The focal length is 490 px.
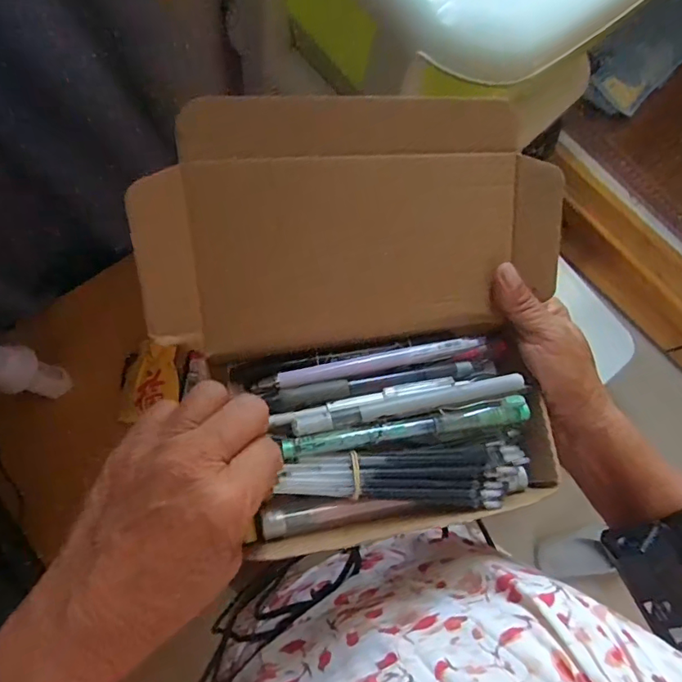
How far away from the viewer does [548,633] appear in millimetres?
224

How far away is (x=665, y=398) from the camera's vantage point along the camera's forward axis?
1359 mm

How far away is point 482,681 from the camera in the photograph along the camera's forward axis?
0.21 metres

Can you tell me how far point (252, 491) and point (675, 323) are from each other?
1.25 metres

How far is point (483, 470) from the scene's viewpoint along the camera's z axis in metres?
0.28

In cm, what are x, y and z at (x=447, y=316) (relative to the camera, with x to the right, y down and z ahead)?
(6.7, -1.6, 30.7)

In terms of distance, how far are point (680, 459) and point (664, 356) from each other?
39.7 cm

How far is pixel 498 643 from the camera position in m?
0.23

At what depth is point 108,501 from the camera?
0.672ft

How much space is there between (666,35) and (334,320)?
3.940 ft

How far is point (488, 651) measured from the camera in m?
0.23

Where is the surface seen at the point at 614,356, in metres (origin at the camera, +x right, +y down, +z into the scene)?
(0.601, 0.035, 1.072)

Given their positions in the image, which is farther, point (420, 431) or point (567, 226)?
point (567, 226)

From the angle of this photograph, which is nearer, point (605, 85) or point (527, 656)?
point (527, 656)

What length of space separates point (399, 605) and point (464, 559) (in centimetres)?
5.2

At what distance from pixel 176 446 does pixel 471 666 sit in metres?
0.17

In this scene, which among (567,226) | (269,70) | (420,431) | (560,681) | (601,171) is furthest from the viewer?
(567,226)

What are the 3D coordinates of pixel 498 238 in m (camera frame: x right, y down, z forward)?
(0.096, -0.063, 0.299)

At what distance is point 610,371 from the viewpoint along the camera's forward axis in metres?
1.10

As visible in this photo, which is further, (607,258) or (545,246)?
(607,258)

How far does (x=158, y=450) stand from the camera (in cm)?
21.0

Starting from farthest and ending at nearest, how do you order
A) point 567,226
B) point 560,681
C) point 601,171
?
1. point 567,226
2. point 601,171
3. point 560,681

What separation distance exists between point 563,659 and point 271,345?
211mm
